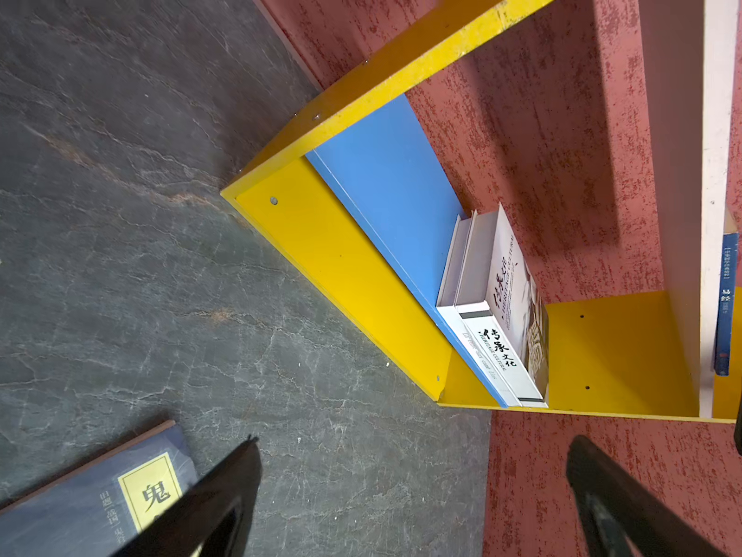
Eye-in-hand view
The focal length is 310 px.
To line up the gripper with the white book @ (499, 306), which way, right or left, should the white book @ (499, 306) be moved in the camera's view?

Left

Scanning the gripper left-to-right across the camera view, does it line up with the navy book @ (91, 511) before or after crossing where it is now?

Before

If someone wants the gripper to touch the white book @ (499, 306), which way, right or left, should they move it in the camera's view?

Right

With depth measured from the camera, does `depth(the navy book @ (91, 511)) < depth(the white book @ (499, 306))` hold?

Yes

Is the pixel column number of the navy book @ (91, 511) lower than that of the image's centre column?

Yes

